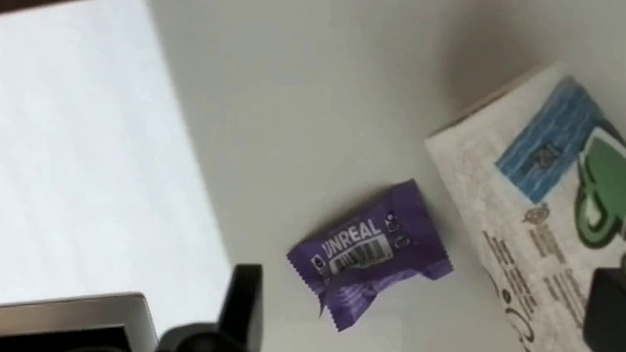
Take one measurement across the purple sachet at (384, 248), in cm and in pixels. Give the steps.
True size ≈ 6.9 cm
Edges: (310, 288), (435, 221)
Size in the image = √((435 - 310)² + (288 - 221)²) = 142 px
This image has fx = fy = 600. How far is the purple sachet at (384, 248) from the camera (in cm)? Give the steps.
Depth = focal length × true size / size in the image = 600 × 6.9 / 142 = 29.2 cm
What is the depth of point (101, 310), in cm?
33.9
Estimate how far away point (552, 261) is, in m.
0.213
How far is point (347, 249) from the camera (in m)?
0.286
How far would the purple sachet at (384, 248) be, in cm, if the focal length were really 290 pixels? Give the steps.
Depth = focal length × true size / size in the image = 290 × 6.9 / 142 = 14.1 cm
